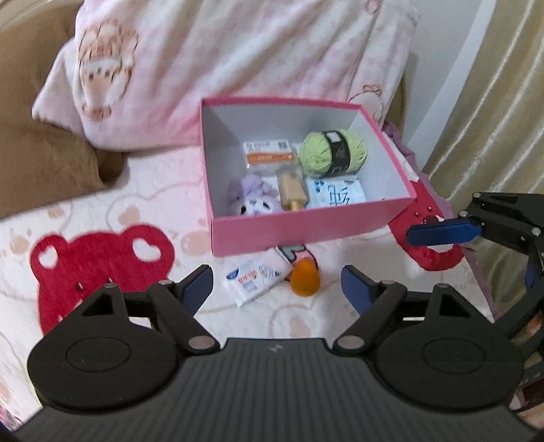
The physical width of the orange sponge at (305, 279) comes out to 3.9cm.
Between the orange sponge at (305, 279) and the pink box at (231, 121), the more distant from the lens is the pink box.
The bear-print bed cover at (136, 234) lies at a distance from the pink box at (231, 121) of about 22.3cm.
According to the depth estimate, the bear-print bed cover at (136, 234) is 32.8cm from the camera.
